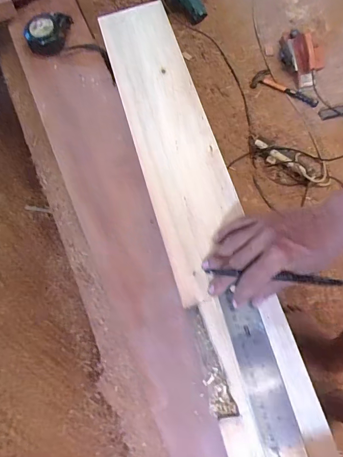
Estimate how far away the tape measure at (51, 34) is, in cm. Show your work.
Edges: (23, 30), (69, 30)
Physical size parallel to the image plane ≈ 7.4 cm
Size in pixels = 69 - 23 = 46 px
Focal length ≈ 370 px
Depth = focal length × physical size / size in pixels = 370 × 7.4 / 46 = 59.5 cm
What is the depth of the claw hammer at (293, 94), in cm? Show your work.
Edges: (251, 80), (318, 101)
Physical size parallel to the image plane ≈ 28.3 cm
Size in pixels = √((318 - 251)² + (101 - 80)²) = 70 px
Depth = focal length × physical size / size in pixels = 370 × 28.3 / 70 = 149.6 cm
